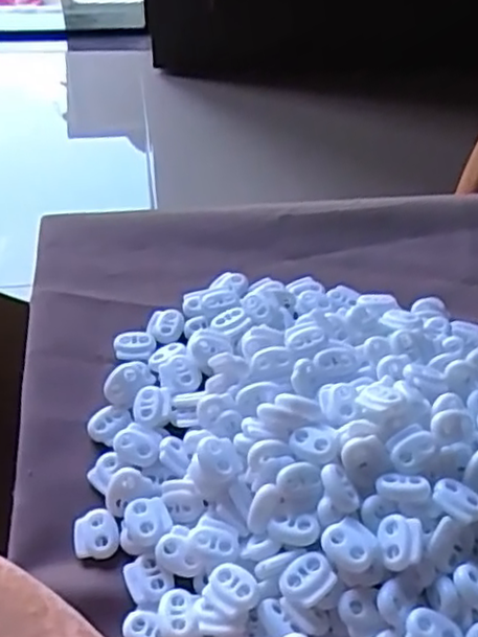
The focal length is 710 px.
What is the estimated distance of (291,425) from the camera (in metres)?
0.318

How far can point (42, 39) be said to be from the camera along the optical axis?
6.051ft

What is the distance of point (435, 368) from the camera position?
13.46 inches

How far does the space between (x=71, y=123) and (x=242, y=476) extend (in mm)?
2719

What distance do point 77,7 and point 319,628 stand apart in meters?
1.916

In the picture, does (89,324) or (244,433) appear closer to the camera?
(244,433)

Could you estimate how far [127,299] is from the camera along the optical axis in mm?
414

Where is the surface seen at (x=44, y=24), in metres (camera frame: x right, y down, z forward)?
(-0.501, -0.757, 1.862)

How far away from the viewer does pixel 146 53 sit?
176.9cm

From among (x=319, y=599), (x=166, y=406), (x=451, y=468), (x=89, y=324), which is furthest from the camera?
(x=89, y=324)

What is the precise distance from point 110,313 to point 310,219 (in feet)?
0.468

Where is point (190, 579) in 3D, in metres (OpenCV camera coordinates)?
(-0.020, 0.109, 0.294)

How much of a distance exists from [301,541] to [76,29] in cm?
183.0

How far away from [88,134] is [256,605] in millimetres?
2747

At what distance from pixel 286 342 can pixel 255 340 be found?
1.6 cm

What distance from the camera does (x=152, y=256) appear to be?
0.437m

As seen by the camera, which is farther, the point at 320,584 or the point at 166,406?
the point at 166,406

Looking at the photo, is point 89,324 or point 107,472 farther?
point 89,324

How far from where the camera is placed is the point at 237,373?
34.9cm

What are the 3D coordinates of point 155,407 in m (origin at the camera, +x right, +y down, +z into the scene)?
(-0.041, 0.043, 0.345)

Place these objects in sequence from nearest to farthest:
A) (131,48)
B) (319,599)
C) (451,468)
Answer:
(319,599) < (451,468) < (131,48)

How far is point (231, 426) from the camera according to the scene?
1.083ft

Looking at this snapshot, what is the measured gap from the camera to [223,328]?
0.380 m
